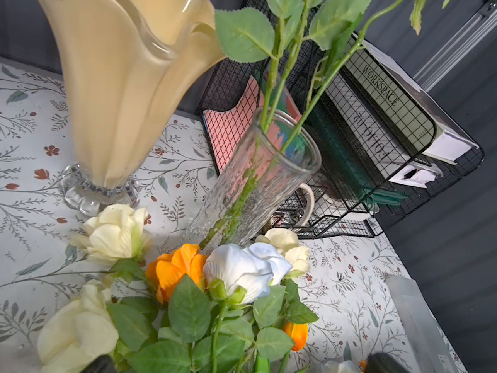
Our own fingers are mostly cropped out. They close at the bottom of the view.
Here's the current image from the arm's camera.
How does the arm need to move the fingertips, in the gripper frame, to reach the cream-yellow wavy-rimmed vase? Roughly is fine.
6 cm to the left, 11 cm up and 13 cm forward in the hand's frame.
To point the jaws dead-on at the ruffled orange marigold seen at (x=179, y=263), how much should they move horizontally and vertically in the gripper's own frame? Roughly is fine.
The sideways and vertical offset from the gripper's axis to the ruffled orange marigold seen at (x=179, y=263) is 6 cm to the left and 7 cm down.
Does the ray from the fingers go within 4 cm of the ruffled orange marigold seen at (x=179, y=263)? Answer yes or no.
No
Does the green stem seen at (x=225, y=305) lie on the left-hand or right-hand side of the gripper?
It's left for the green stem seen at (x=225, y=305).
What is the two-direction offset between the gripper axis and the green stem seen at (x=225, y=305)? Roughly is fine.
To line the gripper up with the green stem seen at (x=225, y=305) in its own frame, it should move 1 cm to the left and 11 cm down.
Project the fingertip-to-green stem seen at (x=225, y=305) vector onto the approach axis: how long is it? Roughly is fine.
Approximately 14 cm.
